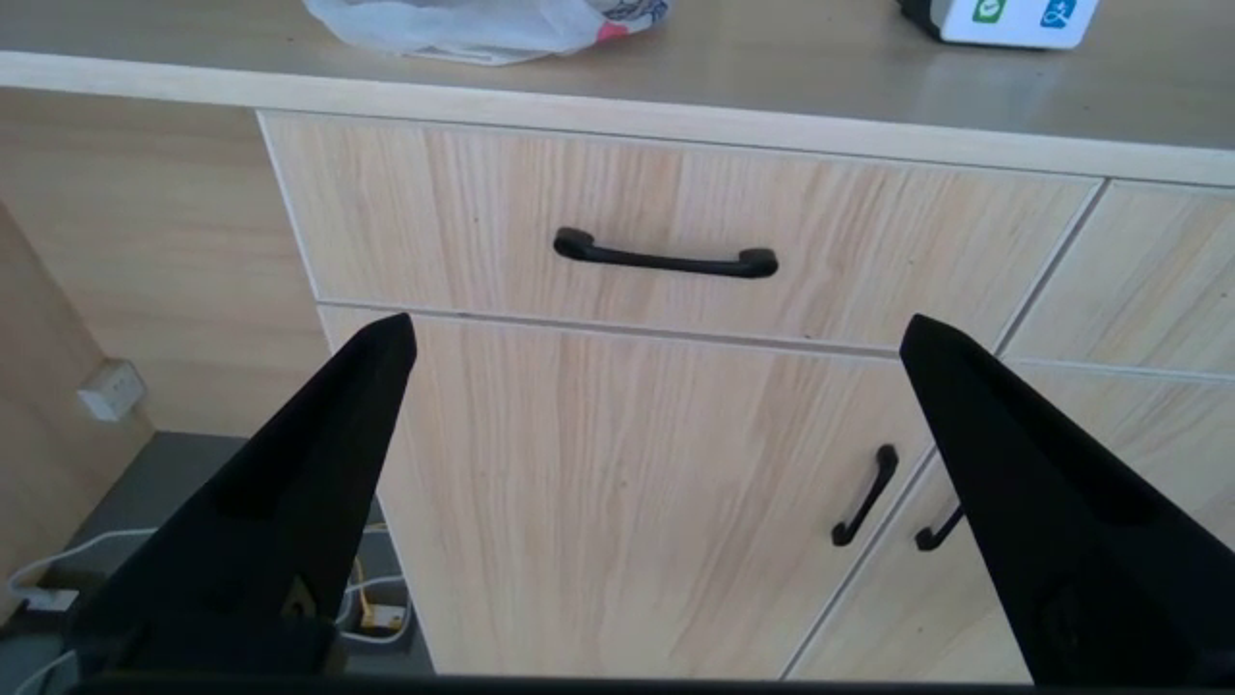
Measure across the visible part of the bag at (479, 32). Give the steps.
Physical size: about 16.3 cm
Opposite edges: (332, 32), (635, 32)
Size in pixels = 635 - 332 = 303 px
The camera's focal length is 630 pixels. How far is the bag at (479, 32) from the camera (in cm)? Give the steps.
Distance from the camera = focal length * physical size / size in pixels = 630 * 16.3 / 303 = 33.9 cm
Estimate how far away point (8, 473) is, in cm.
101.7
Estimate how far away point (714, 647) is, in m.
0.74
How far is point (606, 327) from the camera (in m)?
0.42
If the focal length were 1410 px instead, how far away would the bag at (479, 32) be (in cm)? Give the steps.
Distance from the camera = focal length * physical size / size in pixels = 1410 * 16.3 / 303 = 75.9 cm
